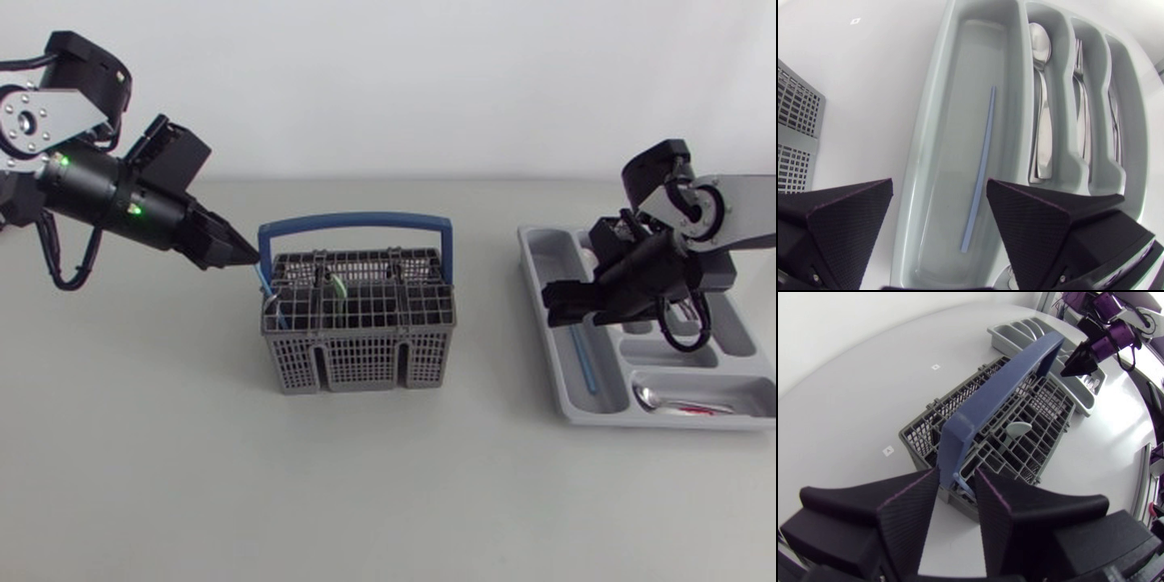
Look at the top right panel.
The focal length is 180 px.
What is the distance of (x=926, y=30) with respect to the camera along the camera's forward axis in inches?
8.45

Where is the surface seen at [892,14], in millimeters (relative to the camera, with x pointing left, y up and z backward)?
(118, 210, -220)

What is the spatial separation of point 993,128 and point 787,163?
22.3 cm

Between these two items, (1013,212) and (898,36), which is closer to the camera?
(1013,212)

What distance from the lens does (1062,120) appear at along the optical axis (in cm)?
18.3

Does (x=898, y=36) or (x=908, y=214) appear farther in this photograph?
(x=898, y=36)

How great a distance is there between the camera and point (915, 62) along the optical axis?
20.2cm

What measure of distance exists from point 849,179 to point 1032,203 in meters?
0.186

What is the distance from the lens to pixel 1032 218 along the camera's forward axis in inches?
2.65

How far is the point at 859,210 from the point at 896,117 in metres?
0.141

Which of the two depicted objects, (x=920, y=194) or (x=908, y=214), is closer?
(x=908, y=214)

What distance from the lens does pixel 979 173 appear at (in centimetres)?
17.9

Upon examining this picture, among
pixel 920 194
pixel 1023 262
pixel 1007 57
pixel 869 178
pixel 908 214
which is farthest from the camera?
pixel 1007 57

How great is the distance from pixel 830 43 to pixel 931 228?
0.321m

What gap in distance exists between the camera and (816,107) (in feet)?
0.515

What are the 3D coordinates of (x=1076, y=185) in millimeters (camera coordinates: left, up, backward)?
(-95, -36, -141)

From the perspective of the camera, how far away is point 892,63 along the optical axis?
0.654 ft

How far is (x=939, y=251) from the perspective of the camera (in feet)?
0.527

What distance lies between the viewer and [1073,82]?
0.660ft

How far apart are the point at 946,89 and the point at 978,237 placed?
0.156 meters

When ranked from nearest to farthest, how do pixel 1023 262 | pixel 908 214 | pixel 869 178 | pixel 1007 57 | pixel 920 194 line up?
pixel 1023 262 → pixel 908 214 → pixel 920 194 → pixel 869 178 → pixel 1007 57

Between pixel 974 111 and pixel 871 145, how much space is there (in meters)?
0.118

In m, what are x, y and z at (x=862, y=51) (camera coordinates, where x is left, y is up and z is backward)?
(0.151, 0.134, -0.201)
